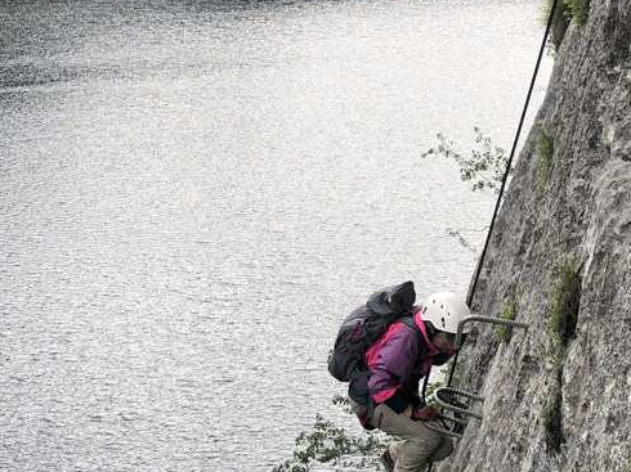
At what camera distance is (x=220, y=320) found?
3651 cm

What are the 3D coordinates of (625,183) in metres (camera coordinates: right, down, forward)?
(1.79, -0.30, 7.42)

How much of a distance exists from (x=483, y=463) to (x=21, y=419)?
22.9m

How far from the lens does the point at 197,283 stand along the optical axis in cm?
3921

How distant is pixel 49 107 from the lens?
58593mm

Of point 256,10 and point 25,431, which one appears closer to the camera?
point 25,431

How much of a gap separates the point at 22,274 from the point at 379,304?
30.4 m

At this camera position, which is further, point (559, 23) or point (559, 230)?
point (559, 23)

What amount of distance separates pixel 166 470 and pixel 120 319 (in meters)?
8.75

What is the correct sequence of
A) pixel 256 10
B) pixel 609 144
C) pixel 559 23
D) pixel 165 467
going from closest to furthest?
pixel 609 144 < pixel 559 23 < pixel 165 467 < pixel 256 10

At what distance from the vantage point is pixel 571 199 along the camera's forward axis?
9384 millimetres

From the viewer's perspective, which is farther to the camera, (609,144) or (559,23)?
(559,23)

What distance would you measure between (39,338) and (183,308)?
425cm

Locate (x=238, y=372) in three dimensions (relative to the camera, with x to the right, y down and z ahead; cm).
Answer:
(-201, 359, 3342)

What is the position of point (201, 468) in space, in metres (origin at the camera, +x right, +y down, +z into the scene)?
(-2.62, 5.37, 29.17)

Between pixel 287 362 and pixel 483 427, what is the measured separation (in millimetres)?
22733

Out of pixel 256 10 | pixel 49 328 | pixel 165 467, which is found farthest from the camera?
pixel 256 10

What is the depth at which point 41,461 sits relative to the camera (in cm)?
2960

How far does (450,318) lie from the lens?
1147 centimetres

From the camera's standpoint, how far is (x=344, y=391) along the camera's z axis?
32.1 metres

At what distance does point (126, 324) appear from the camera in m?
36.7

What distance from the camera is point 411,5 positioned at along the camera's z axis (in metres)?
73.7

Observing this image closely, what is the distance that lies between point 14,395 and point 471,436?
73.9 ft
